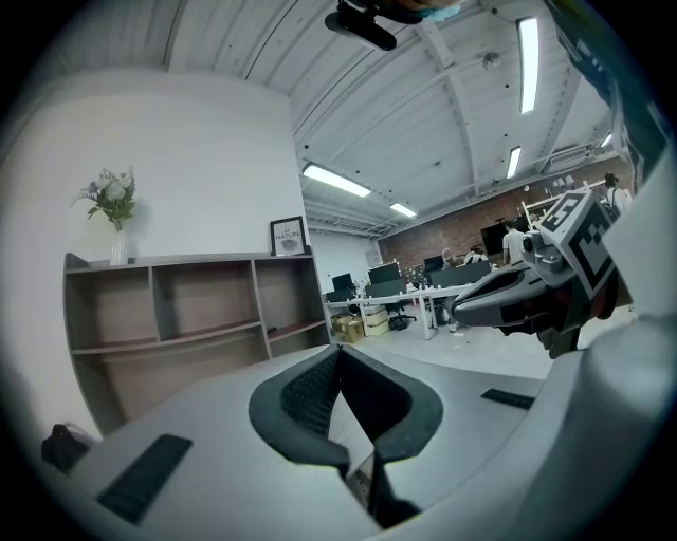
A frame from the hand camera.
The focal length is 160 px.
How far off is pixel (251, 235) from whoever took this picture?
0.65 meters.
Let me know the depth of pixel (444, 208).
4.25 meters.
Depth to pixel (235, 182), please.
0.63 meters.
